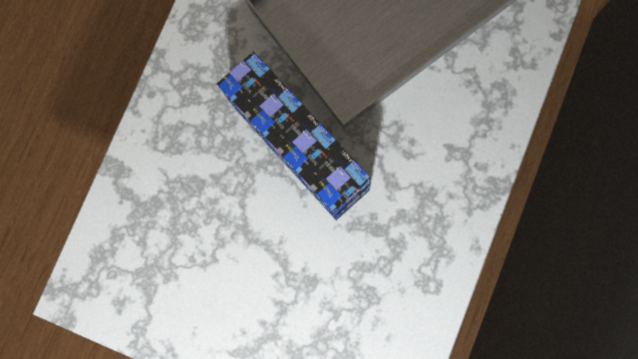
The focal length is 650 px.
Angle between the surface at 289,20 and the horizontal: 0°
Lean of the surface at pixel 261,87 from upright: 90°
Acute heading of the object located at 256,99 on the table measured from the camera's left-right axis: 48°
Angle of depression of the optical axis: 81°
